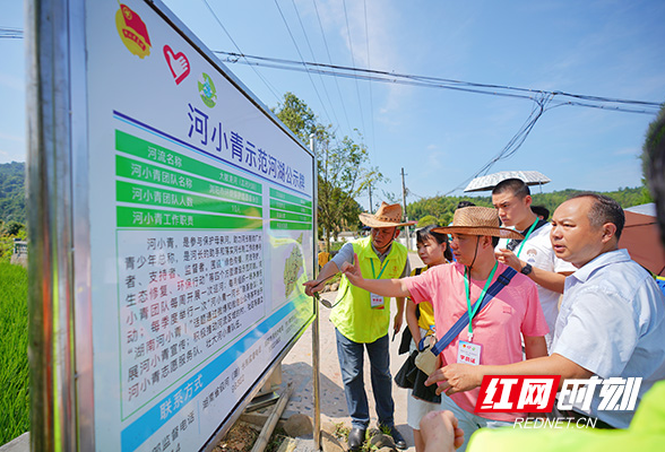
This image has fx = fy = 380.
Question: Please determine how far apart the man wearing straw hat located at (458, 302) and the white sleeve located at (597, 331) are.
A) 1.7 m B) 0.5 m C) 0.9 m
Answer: B) 0.5 m

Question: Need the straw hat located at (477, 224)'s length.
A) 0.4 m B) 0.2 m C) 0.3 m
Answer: A) 0.4 m

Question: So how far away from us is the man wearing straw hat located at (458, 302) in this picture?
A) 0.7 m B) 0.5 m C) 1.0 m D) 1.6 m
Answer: D) 1.6 m

